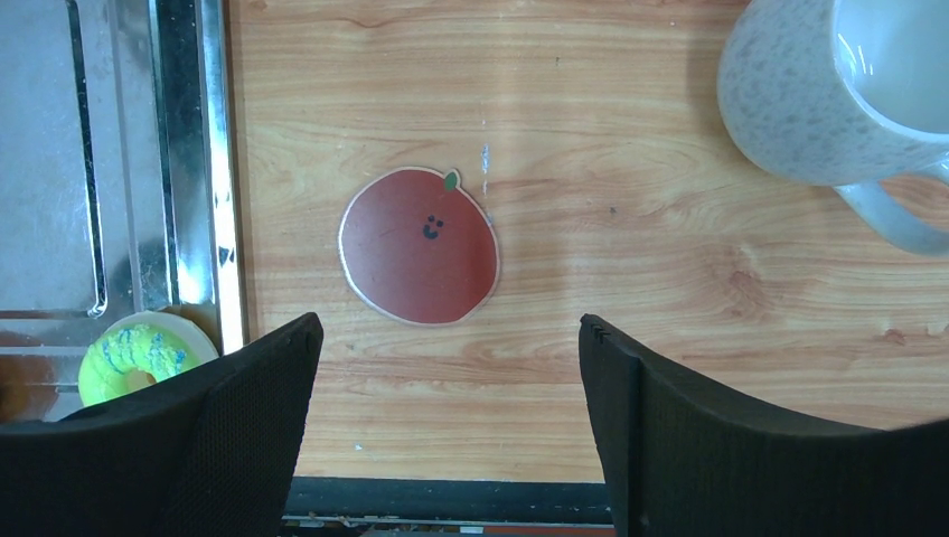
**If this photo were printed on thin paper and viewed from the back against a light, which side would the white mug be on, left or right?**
Left.

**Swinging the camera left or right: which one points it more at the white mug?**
Right.

